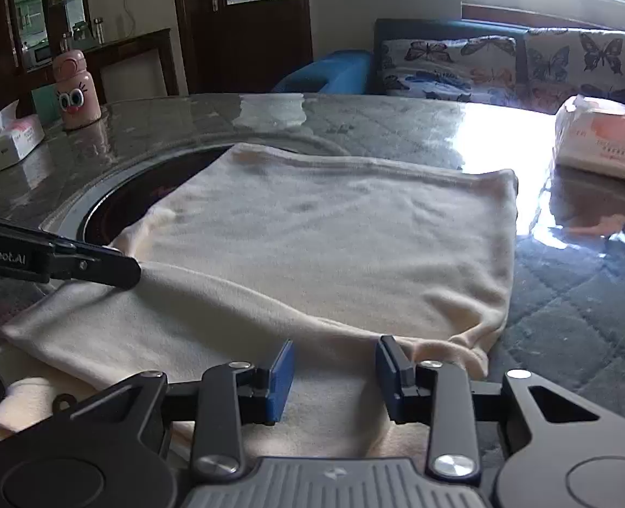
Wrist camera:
Operator: Pick the nearer of the spot at pixel 389,11 and the tissue box at 10,143. Tell me briefly.
Robot: The tissue box at 10,143, I think.
Operator: If you stretched a string from the spot at pixel 494,92 straight to the pink bottle at 73,92, how long would it be? Tell me briefly.
Robot: Straight line: 152.7 cm.
Operator: Range to the pink bottle at 73,92? Tell me briefly.
Robot: It's roughly 62.4 cm from the lens.
Operator: The tissue pack at 608,138 and the spot at pixel 343,406: which of them is farther from the lens? Tell me briefly.
Robot: Probably the tissue pack at 608,138.
Operator: I'd like the distance from the camera to the spot at pixel 203,283. Tell me briefly.
Robot: It's 21.5 cm away.
Operator: Tell me the distance from the viewpoint to the spot at pixel 251,239. Tell me briefly.
Robot: It's roughly 28.6 cm from the lens.
Operator: depth from camera for the spot at pixel 229,89
Tell me briefly.
Robot: It's roughly 246.2 cm from the lens.
Operator: Between the tissue pack at 608,138 and the tissue box at 10,143, how far is it? Tell me briefly.
Robot: Approximately 85.0 cm.
